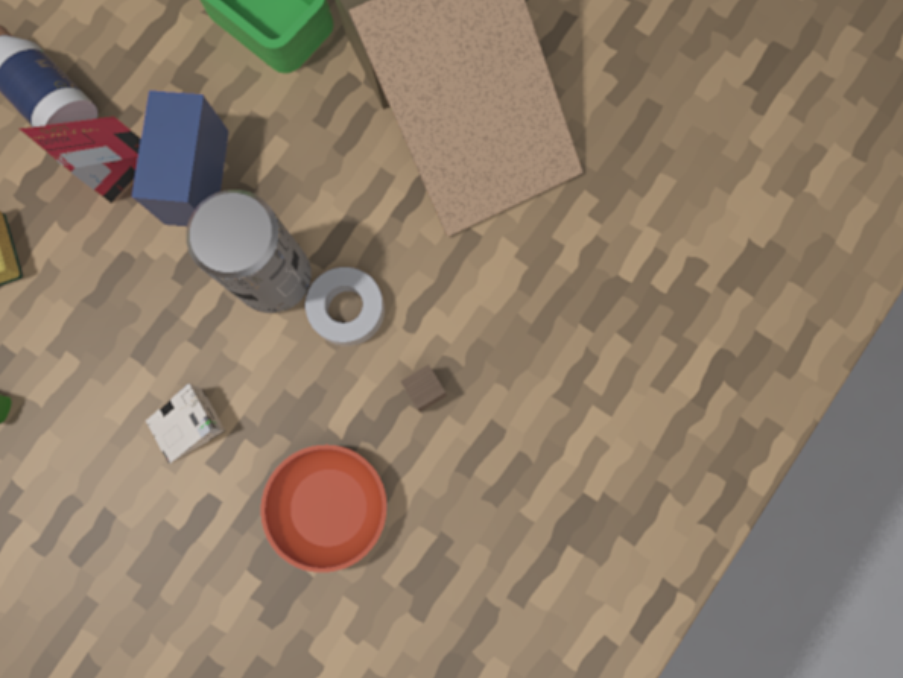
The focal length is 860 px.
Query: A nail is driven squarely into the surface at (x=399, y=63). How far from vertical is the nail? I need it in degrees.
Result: 36 deg
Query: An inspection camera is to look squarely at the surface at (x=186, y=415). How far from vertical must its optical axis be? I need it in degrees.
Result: 32 deg
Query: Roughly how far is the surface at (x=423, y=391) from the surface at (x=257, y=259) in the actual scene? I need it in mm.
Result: 167 mm
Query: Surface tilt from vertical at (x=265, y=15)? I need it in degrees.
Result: 90 deg
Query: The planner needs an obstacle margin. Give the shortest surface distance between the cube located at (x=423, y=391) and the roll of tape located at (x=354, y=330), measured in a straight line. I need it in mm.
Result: 49 mm
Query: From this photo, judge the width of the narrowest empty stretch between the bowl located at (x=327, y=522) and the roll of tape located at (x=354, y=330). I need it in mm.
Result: 85 mm
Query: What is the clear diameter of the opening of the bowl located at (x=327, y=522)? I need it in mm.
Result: 92 mm
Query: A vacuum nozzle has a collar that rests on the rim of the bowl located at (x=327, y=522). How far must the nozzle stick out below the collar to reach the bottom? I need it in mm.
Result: 22 mm
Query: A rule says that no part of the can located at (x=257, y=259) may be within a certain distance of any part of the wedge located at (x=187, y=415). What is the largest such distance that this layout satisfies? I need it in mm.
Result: 78 mm
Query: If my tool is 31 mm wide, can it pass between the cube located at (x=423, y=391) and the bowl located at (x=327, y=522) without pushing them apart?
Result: yes
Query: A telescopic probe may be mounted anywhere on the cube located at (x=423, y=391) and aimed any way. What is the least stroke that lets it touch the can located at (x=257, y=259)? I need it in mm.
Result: 112 mm
